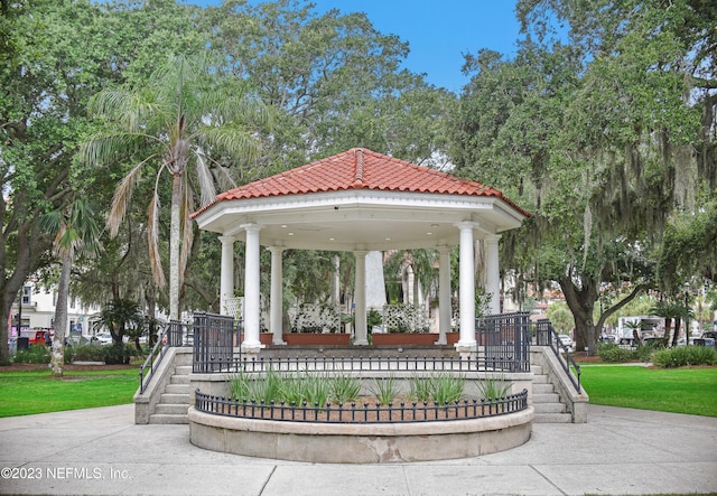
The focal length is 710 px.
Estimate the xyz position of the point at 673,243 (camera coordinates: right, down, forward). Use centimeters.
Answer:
(1087, -15, 2450)

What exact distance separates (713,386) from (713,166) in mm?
6692

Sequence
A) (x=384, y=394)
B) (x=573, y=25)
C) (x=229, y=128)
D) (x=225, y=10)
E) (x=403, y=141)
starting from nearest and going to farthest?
(x=384, y=394) → (x=573, y=25) → (x=229, y=128) → (x=403, y=141) → (x=225, y=10)

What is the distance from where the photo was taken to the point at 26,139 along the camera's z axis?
25.5 meters

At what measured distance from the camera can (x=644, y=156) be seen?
59.5 ft

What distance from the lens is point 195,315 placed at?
11.3m

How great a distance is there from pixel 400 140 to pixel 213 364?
1978 cm

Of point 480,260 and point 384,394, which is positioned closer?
point 384,394

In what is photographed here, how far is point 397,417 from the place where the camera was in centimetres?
954

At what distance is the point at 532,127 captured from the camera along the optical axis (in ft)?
48.9

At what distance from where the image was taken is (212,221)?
52.2ft

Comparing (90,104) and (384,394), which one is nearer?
(384,394)

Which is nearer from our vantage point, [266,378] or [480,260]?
[266,378]

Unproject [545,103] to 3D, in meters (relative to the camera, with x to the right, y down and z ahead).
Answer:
(3.86, -2.99, 14.71)

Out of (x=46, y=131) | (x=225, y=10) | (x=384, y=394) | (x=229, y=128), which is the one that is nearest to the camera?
(x=384, y=394)

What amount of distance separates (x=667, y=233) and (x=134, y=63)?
62.9 feet

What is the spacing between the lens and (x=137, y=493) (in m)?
7.22

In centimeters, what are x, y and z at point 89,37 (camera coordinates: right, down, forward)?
(-939, -734, 2478)

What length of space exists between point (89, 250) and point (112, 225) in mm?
6610

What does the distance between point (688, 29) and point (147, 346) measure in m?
39.7

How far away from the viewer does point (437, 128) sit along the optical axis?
28.3m

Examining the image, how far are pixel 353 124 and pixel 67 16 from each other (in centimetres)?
1128

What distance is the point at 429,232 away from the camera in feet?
57.8
